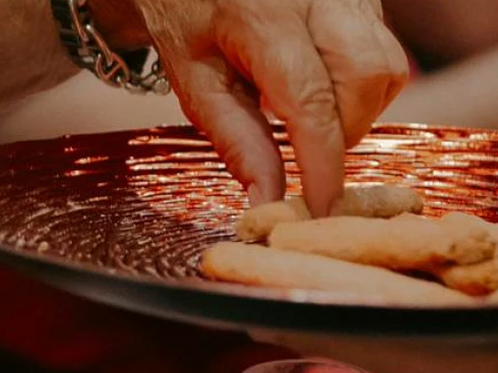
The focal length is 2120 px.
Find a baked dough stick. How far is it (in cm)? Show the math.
Location: (322, 276)
Opposite edges: (204, 257), (475, 302)
Size in the image = √((475 − 204)² + (302 − 257)²) = 275 px
Actual size ≈ 9.6 cm
Depth = focal length × actual size ÷ size in the image = 2120 × 9.6 ÷ 275 = 74.0 cm
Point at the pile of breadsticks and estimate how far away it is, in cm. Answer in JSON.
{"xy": [442, 256], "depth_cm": 75.4}
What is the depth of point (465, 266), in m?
0.75
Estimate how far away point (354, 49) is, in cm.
79.8
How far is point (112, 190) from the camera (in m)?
0.85
